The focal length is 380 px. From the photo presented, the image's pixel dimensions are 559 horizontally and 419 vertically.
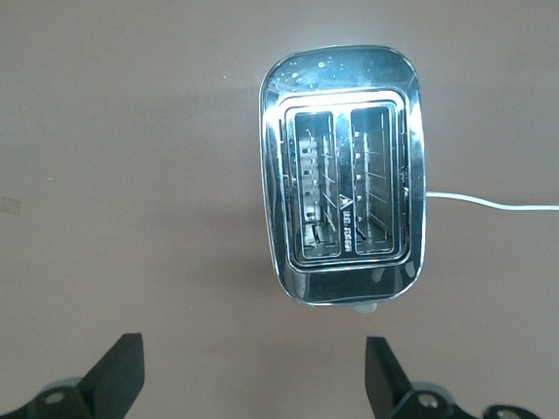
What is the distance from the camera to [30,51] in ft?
1.704

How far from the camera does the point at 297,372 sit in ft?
1.942

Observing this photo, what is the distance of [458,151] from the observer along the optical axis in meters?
0.531

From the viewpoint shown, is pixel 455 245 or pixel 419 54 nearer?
pixel 419 54

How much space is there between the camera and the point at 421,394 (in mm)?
109

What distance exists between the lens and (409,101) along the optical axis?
0.343 metres

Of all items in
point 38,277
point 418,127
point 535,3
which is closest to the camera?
point 418,127

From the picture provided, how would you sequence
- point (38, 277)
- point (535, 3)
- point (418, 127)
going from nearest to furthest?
point (418, 127), point (535, 3), point (38, 277)

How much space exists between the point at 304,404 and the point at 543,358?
380mm

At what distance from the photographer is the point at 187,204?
55.1cm

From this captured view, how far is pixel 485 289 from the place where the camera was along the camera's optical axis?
563 millimetres

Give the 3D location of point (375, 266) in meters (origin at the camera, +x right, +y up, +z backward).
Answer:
(0.095, -0.056, -0.372)

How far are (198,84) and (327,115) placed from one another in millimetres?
247

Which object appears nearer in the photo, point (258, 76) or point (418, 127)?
point (418, 127)

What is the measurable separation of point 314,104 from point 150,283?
381 mm

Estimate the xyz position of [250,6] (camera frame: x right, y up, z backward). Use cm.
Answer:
(-3.9, 27.4, -50.6)

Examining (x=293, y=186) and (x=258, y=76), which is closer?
(x=293, y=186)

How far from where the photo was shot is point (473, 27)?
0.503 metres

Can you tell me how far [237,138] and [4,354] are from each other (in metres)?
0.500

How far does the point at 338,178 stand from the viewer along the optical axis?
14.64 inches

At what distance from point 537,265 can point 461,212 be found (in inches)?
5.67

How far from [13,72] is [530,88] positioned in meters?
0.718

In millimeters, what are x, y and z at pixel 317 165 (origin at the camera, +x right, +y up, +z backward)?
(39, 46, -393)
